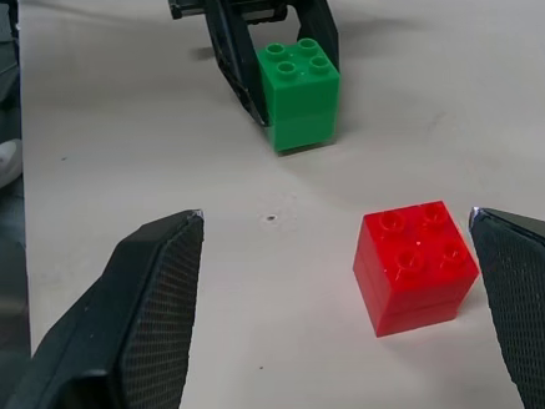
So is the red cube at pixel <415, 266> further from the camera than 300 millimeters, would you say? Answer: No.
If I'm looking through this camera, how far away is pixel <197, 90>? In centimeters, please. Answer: Approx. 26.3 centimeters.
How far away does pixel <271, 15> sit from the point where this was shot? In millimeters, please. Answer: Approx. 267 millimeters.
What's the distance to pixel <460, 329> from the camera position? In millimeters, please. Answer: Approx. 182 millimeters.
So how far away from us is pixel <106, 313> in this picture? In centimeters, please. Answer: Approx. 6.7 centimeters.
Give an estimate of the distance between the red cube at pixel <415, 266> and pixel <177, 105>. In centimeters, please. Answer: Approx. 15.3 centimeters.
